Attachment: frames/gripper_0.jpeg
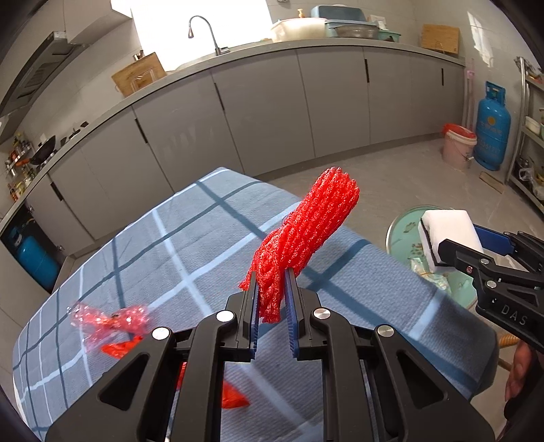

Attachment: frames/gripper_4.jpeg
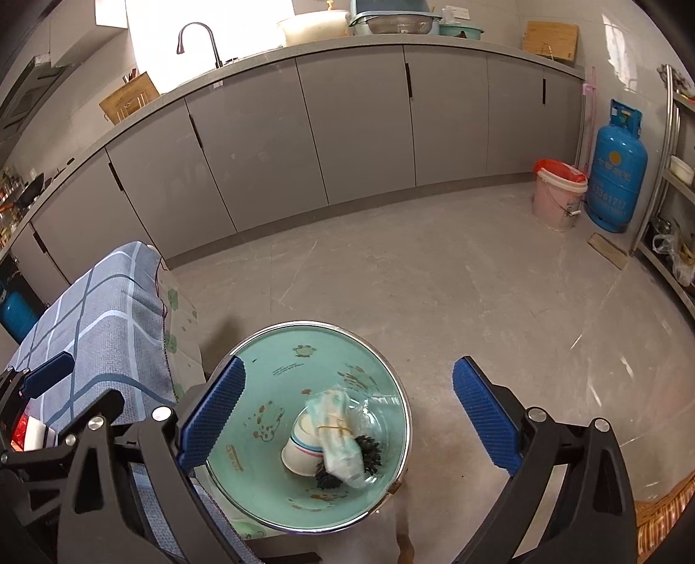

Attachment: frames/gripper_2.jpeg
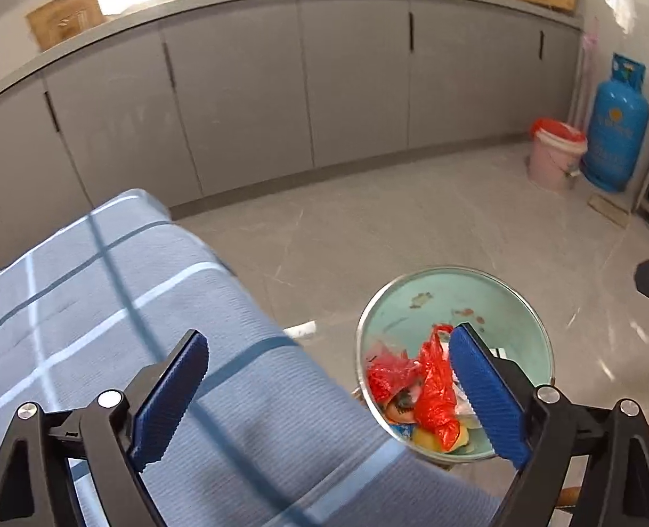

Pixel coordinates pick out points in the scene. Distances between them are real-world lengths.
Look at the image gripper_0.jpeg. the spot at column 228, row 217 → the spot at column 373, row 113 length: 122.6 centimetres
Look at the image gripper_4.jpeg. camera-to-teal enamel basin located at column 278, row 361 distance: 32.4 centimetres
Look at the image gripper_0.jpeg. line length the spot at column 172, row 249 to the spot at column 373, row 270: 25.9 centimetres
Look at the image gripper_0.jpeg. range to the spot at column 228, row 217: 29.9 centimetres
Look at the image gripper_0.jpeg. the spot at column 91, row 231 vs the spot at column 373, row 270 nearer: the spot at column 373, row 270
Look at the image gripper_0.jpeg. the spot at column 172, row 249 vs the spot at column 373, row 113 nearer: the spot at column 172, row 249
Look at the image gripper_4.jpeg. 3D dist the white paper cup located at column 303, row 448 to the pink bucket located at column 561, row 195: 121.7 centimetres
